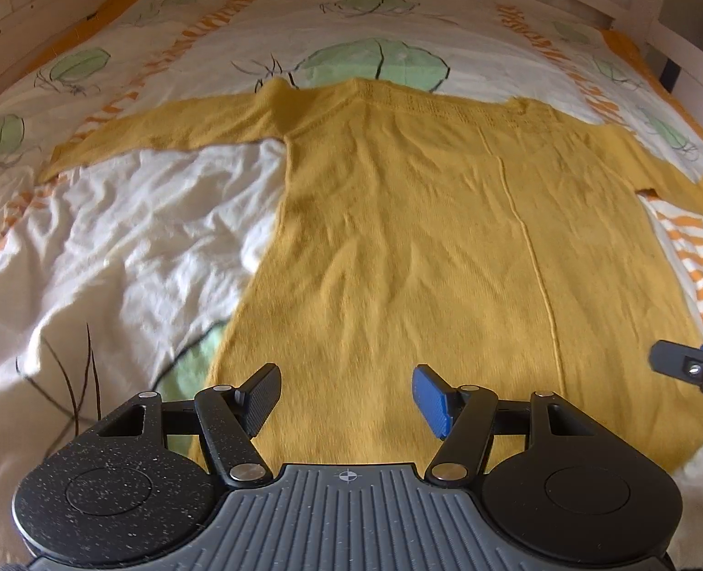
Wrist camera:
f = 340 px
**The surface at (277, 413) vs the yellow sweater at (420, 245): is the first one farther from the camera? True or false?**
False.

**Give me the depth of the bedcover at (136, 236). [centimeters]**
23.1 centimeters.

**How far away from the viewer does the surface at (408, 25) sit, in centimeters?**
57.5 centimeters.

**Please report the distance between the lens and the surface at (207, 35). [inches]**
22.2 inches.

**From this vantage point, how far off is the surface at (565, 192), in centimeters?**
28.2 centimeters.

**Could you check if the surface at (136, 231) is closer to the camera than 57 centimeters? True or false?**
True.

